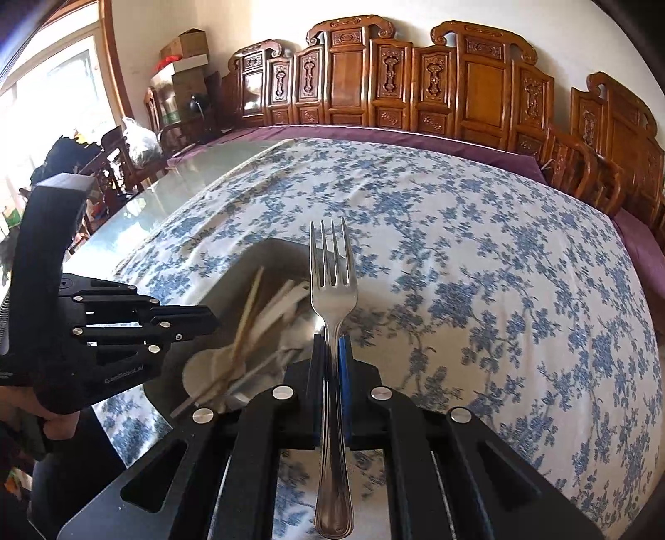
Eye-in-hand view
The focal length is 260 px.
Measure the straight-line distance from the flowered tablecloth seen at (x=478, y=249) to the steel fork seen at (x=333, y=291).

Between the flowered tablecloth seen at (x=478, y=249) and the steel fork seen at (x=333, y=291), the distance is 25.5 centimeters.

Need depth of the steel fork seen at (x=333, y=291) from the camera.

From the lens, the steel fork seen at (x=333, y=291) is about 14.5 centimeters away.

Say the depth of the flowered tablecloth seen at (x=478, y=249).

The flowered tablecloth seen at (x=478, y=249) has a depth from the camera of 30.1 centimeters.

